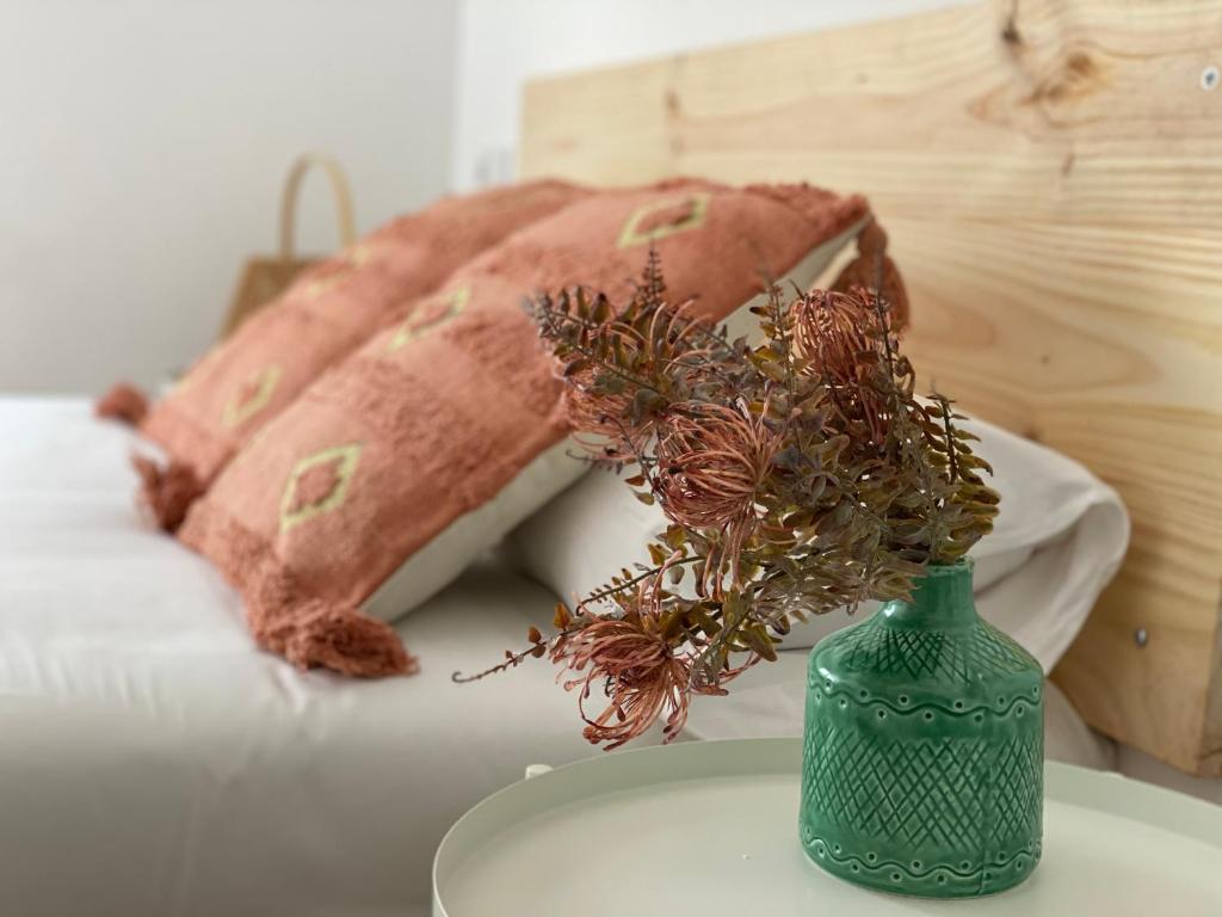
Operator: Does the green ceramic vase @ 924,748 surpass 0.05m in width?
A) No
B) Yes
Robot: B
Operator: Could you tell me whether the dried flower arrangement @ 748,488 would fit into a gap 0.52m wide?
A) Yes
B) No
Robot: A
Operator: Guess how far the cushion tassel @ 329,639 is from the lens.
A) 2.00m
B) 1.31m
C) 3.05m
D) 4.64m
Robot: B
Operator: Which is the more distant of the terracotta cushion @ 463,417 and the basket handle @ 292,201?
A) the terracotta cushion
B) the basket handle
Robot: B
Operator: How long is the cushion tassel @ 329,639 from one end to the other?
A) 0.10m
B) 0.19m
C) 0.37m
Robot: A
